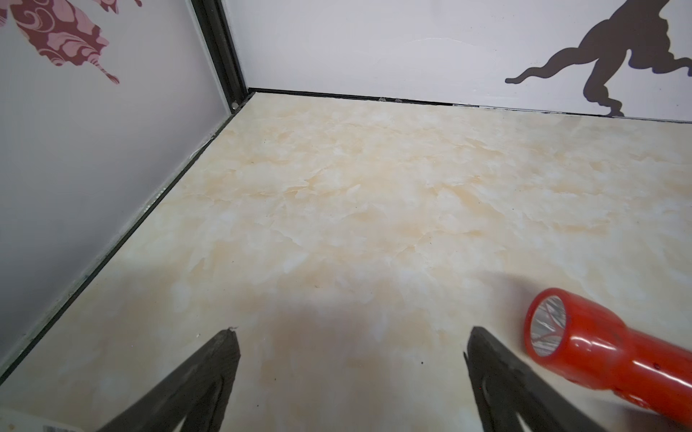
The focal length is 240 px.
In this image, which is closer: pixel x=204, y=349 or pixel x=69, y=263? Pixel x=204, y=349, it seems.
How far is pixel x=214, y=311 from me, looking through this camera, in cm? That's 17.4 cm.
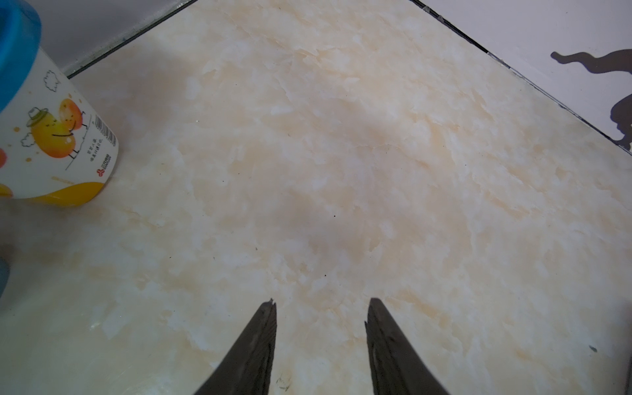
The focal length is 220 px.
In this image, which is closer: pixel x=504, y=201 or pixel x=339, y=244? Pixel x=339, y=244, it seems.
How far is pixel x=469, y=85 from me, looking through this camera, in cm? That's 30.1 cm.
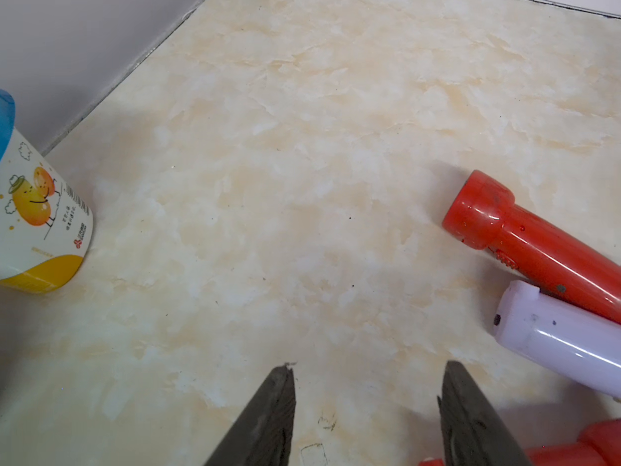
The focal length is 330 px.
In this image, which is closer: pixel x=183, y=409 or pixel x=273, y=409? Pixel x=273, y=409, it seems.
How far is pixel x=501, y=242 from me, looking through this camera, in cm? That's 19.7 cm.
